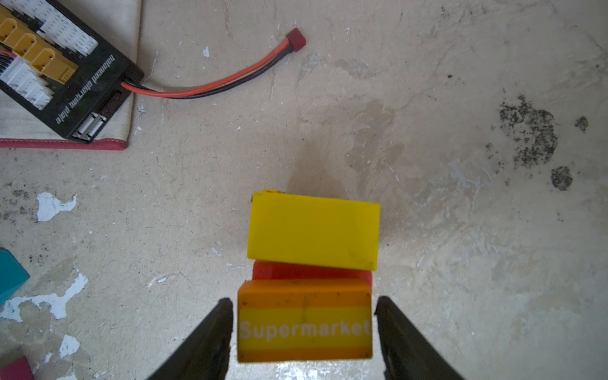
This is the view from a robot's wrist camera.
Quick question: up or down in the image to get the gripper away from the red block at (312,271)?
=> Down
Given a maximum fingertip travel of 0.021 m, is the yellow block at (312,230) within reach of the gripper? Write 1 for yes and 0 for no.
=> 0
